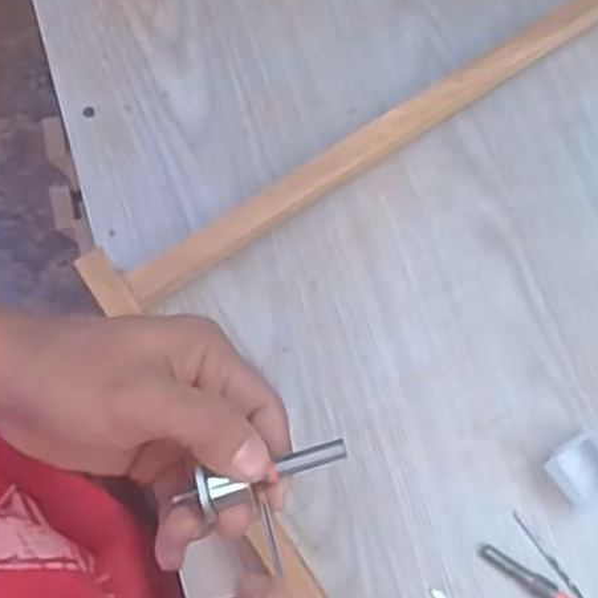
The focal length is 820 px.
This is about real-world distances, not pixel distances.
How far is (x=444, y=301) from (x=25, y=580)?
0.917 feet

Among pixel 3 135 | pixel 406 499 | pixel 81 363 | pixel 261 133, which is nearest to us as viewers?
pixel 81 363

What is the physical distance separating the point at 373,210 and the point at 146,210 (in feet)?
0.464

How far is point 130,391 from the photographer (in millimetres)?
305

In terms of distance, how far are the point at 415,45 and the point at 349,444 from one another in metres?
0.264

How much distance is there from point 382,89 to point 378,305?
14.5cm

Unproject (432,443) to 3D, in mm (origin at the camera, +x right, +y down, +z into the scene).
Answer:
(79, 85, 485)

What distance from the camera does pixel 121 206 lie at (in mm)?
508

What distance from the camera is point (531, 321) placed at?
504mm

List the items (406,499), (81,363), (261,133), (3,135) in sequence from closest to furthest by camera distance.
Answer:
(81,363) < (406,499) < (261,133) < (3,135)

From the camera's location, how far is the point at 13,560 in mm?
375

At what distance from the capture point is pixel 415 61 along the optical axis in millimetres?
540

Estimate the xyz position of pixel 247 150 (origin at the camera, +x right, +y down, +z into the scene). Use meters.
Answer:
(-0.033, -0.096, 0.525)

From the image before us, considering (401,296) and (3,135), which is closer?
(401,296)

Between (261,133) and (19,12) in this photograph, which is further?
(19,12)

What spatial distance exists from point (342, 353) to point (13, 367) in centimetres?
22.6

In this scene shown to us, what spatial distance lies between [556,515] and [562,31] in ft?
0.986

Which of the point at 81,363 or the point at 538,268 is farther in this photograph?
the point at 538,268

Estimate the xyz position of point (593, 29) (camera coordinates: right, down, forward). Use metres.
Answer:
(0.195, -0.178, 0.539)

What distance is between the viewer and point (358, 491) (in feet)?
1.569

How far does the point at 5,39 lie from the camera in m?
1.429

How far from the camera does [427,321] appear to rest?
502 mm

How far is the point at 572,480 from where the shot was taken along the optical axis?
48.0cm
